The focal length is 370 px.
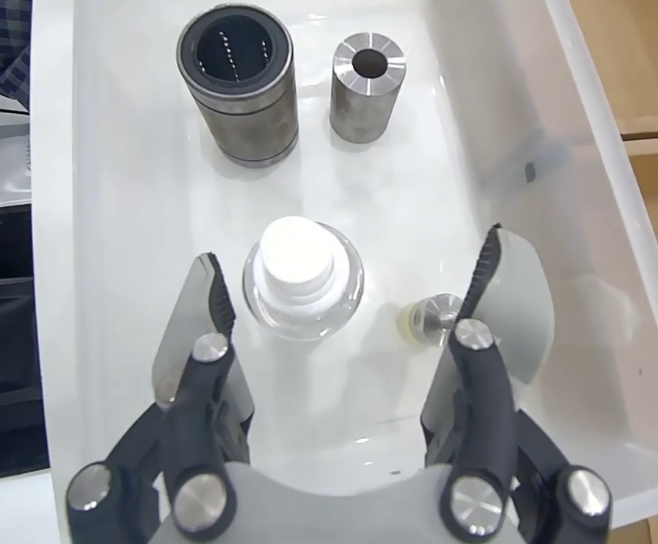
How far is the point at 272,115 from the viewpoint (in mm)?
173

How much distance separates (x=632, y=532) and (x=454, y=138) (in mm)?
220

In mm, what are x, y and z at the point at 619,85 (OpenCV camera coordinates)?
(207, -134, 233)

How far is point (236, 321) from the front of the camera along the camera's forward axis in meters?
0.21

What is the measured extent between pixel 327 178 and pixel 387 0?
134mm

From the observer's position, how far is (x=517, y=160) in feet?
0.58

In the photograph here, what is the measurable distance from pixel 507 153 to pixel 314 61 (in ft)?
0.45

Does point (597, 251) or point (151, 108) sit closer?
point (597, 251)

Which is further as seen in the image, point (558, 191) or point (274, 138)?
point (274, 138)

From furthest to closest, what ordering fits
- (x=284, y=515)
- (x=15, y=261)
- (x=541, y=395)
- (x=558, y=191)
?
(x=15, y=261) > (x=541, y=395) > (x=558, y=191) > (x=284, y=515)

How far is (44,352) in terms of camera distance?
20.0 centimetres

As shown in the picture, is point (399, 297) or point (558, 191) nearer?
point (558, 191)

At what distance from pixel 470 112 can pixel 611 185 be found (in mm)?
116

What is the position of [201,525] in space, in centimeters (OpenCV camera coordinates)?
(-1.9, 3.8, 5.7)

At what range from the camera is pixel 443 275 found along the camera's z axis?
0.21 metres

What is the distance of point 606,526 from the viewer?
0.06 meters

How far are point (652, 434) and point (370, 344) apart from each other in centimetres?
12.9

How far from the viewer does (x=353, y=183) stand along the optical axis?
0.22 meters

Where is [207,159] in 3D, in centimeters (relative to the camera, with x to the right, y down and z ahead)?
(-7.4, -6.7, 22.0)

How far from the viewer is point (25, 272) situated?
0.57m

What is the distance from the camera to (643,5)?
246 millimetres

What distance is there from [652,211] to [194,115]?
303mm

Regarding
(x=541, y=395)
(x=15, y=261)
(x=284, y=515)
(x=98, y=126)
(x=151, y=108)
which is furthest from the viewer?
(x=15, y=261)
